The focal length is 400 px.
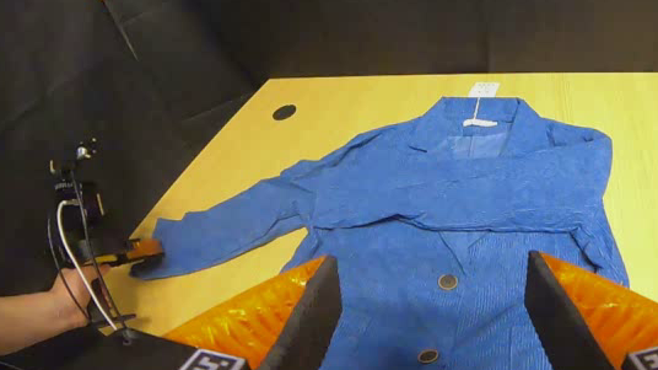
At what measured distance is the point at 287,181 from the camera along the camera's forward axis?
0.652m

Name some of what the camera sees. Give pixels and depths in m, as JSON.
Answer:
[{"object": "blue buttoned jacket", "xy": [449, 236], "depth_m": 0.456}]

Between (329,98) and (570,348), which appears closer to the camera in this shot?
(570,348)

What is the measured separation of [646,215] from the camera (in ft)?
1.177

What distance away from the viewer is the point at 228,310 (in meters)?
0.120

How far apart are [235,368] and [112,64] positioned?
94.9cm

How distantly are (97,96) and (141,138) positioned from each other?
16.7cm

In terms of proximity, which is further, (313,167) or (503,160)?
(313,167)

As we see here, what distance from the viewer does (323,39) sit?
2.615ft

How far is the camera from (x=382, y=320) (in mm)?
395

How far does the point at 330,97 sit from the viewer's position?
0.818 m

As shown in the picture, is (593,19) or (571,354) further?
(593,19)

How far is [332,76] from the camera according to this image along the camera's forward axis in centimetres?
88.5

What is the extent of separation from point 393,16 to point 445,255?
0.517 metres

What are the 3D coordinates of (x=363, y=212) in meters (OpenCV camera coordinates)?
(0.046, 0.042, 0.536)

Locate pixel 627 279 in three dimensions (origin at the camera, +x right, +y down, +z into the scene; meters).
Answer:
(0.293, 0.131, 0.314)

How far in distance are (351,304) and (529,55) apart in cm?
58.7

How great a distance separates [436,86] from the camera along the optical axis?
0.729m
